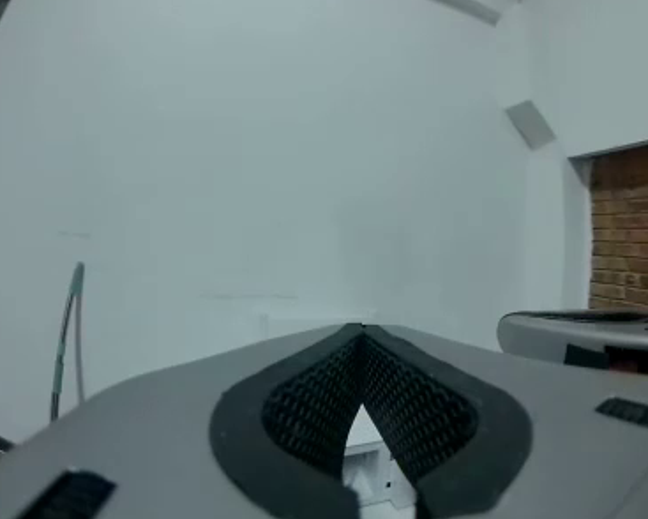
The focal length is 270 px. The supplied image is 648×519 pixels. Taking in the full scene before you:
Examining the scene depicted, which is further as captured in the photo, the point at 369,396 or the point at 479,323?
the point at 479,323

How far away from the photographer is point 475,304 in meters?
0.900

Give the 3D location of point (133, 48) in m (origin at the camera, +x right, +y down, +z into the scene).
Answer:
(-0.611, -0.593, 0.567)

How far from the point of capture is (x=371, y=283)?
808mm

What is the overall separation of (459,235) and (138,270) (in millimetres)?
999

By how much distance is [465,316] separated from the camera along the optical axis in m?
0.896

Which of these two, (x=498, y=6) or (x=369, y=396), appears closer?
(x=369, y=396)

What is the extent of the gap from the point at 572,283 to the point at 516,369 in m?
1.185

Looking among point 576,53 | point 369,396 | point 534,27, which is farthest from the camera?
point 534,27

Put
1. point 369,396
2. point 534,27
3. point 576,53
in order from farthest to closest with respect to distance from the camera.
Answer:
1. point 534,27
2. point 576,53
3. point 369,396

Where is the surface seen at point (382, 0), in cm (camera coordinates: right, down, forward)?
(19.1, -92.8, 66.3)

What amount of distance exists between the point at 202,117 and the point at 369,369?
782mm

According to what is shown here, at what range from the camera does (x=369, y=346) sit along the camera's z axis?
107 millimetres

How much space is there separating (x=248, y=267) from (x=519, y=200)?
1.035 metres

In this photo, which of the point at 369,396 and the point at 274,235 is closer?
the point at 369,396

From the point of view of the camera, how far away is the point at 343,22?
660 mm

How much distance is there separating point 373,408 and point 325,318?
697 mm

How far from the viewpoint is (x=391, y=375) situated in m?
0.095

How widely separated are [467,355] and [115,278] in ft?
2.855

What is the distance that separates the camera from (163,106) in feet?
2.049

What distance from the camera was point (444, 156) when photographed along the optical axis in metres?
0.795

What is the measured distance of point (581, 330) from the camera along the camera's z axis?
9.2cm

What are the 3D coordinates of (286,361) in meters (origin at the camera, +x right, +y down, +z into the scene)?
(-0.012, 0.034, 0.090)
